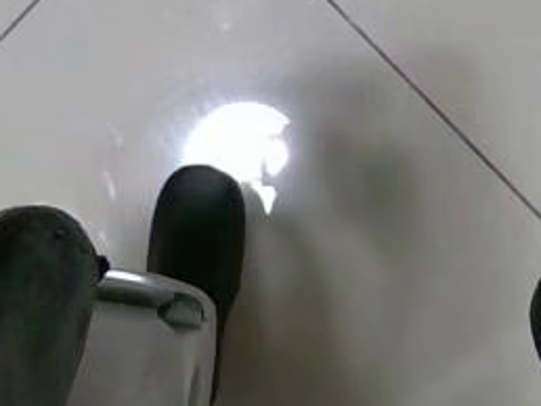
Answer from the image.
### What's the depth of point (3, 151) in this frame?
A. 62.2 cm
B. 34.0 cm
A

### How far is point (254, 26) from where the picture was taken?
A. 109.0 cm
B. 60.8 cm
B

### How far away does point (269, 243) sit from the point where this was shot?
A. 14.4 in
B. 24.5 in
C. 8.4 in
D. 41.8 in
B

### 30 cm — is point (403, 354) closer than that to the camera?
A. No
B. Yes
A

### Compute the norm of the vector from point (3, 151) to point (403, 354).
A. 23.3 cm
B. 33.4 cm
B

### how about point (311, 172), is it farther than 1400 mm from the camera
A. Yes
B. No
B

